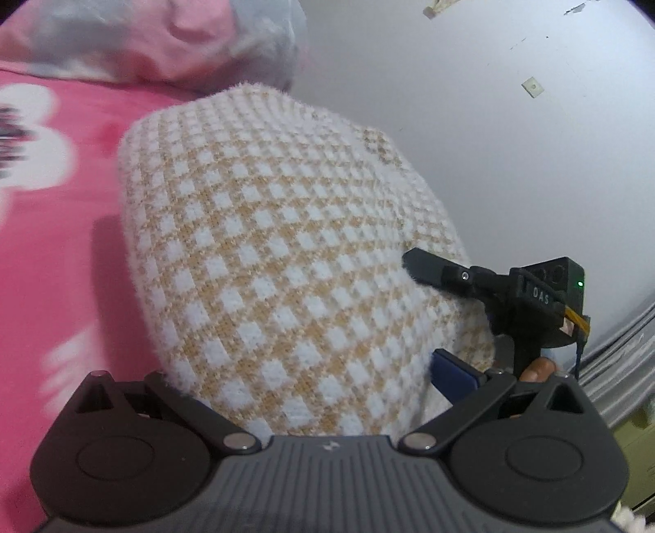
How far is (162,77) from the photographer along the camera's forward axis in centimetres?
32.9

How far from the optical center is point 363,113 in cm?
125.4

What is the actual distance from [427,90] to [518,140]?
462mm

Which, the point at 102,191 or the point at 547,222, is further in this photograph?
the point at 547,222

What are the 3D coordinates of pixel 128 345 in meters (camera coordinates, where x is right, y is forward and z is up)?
(-0.124, 0.156, -0.040)

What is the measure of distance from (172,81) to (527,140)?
1326 millimetres

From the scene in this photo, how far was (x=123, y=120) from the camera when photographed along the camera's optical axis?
10.48 inches

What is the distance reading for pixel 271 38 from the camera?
1.305 feet

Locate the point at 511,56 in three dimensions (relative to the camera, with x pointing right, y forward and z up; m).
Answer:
(0.841, 0.925, 1.031)

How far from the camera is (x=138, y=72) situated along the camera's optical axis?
287 millimetres

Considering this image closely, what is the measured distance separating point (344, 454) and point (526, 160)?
1.415 metres

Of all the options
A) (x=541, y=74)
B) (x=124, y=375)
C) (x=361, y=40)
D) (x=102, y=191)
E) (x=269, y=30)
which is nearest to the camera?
(x=124, y=375)

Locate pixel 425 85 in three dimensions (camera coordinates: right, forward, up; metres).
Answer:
(0.434, 1.124, 0.875)

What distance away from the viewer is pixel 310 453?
0.061m

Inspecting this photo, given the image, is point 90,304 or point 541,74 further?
point 541,74

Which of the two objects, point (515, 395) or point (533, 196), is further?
point (533, 196)

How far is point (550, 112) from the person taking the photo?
3.074 feet

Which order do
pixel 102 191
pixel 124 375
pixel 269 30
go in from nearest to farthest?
pixel 124 375 → pixel 102 191 → pixel 269 30

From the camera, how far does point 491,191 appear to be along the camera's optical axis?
114.0cm

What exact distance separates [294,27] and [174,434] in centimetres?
63.7

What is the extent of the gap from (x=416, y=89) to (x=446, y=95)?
13.9 cm

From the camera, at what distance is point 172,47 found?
0.296 meters

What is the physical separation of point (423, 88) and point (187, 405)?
1.460 meters
